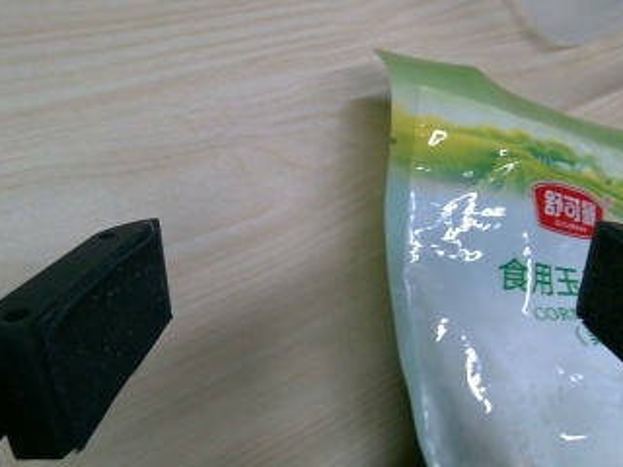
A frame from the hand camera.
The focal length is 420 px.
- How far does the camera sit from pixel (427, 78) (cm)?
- 14.6 centimeters
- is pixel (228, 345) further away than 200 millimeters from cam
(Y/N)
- N
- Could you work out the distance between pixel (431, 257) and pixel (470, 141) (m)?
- 0.044 meters
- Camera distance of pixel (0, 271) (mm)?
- 132 millimeters
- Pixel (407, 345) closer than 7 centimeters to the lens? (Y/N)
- N
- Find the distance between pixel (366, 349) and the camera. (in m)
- 0.147 meters
